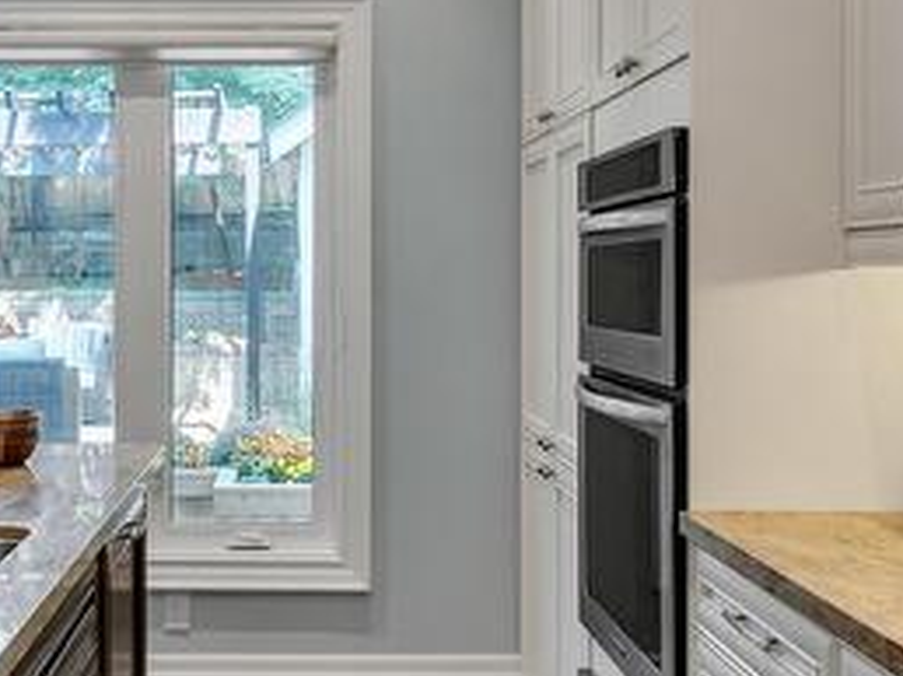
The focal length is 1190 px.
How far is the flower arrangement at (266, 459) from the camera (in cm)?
381.2
